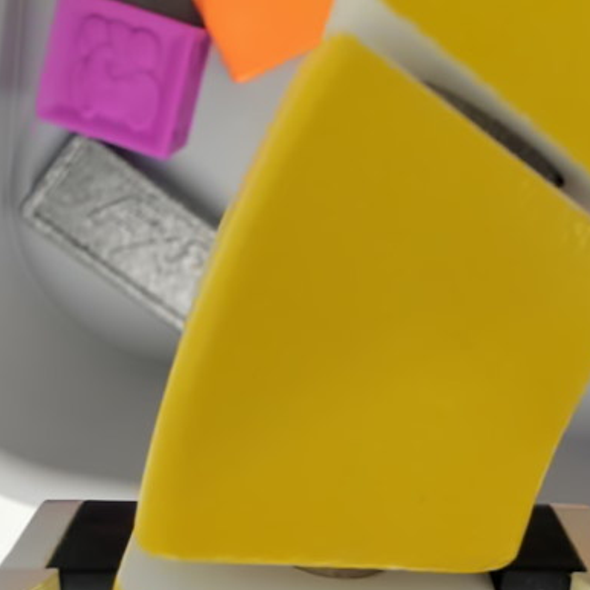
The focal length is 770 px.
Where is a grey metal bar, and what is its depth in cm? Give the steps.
Position in the image: (121, 230)
Endpoints: (101, 268), (157, 188)
Size in the image = √((157 − 101)² + (268 − 188)²) = 98 px
Real size ≈ 4.6 cm
Distance = focal length × real size ÷ size in the image = 770 × 4.6 ÷ 98 = 36.1 cm
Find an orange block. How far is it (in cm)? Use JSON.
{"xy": [265, 5], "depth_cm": 33.6}
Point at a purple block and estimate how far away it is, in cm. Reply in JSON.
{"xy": [121, 69], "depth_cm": 31.5}
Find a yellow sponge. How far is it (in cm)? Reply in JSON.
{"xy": [376, 341], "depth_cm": 7.5}
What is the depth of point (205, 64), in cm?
36.4
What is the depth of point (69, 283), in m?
0.37
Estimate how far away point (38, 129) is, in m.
0.36
